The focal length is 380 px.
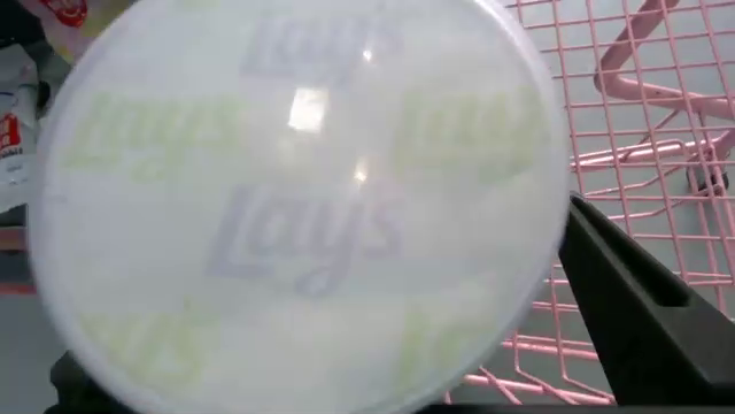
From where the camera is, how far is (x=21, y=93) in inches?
19.45

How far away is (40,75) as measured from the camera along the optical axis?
50.9 centimetres

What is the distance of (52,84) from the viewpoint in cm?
51.5

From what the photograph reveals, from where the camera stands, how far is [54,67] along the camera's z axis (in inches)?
20.53

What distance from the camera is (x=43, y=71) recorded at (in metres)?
0.512

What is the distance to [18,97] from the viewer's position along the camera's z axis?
1.620 feet

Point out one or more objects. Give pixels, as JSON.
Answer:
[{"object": "white lid", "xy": [298, 197]}]
